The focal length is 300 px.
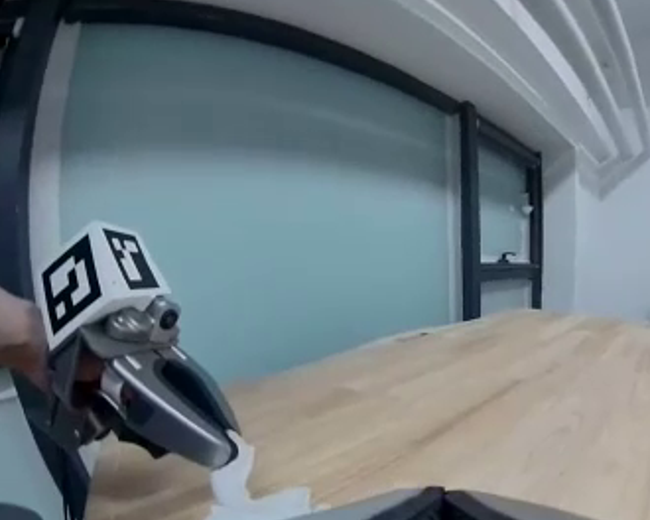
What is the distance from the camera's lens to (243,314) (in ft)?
3.231

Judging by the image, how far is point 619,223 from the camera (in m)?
1.995

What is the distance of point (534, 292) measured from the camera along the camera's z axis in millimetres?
1879

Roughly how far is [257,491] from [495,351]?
54.8 centimetres

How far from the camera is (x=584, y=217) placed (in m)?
1.764

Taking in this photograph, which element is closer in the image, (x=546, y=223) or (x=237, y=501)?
(x=237, y=501)

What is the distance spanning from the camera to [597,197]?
2146 millimetres

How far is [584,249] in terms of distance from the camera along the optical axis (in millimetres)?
1772

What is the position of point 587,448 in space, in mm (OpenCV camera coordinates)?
(258, 184, 179)

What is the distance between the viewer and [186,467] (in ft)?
0.989

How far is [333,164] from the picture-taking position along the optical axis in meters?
1.170

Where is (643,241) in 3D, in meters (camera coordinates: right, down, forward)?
(2.790, -0.406, 1.771)

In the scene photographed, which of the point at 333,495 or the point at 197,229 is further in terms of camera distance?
the point at 197,229

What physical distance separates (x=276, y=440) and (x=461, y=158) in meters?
1.539

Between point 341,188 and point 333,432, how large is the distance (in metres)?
0.973

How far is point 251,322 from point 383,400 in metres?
0.670
